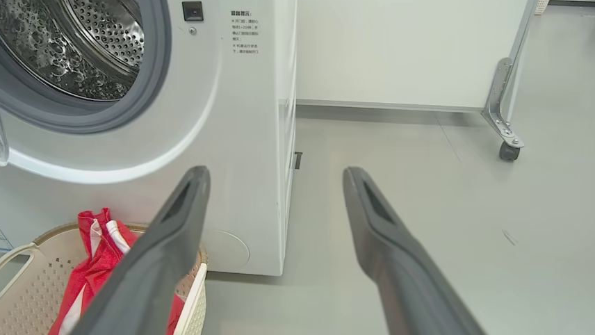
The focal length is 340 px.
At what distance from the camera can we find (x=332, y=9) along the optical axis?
920 mm

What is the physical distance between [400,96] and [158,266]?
1060 millimetres

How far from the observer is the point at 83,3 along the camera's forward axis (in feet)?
2.27

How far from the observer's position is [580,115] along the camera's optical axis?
1188mm

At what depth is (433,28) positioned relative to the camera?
933 mm

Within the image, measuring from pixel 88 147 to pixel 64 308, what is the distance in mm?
231

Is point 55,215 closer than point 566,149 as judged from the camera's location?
Yes

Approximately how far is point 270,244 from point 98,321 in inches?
19.71

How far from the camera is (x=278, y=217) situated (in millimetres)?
512

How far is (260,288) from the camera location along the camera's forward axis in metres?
0.61

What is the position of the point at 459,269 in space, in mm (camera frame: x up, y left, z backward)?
(-190, -299, -656)

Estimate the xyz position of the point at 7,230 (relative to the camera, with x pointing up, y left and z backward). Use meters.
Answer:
(-0.114, 0.524, -0.553)

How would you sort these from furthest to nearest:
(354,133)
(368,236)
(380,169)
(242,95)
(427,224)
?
1. (354,133)
2. (380,169)
3. (427,224)
4. (242,95)
5. (368,236)

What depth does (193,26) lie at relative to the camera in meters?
0.38

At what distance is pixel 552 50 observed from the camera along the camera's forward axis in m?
1.83

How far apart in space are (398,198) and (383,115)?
0.45 m

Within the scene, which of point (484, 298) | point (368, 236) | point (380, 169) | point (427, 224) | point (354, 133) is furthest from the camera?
point (354, 133)

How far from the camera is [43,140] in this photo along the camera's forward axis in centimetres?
45.9

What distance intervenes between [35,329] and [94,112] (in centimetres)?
34.0

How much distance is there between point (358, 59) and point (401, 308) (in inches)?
39.04

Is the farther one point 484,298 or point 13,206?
point 484,298

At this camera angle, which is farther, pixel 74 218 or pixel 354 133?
pixel 354 133

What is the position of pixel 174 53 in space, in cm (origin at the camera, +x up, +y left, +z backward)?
(13.6, 14.6, -39.2)
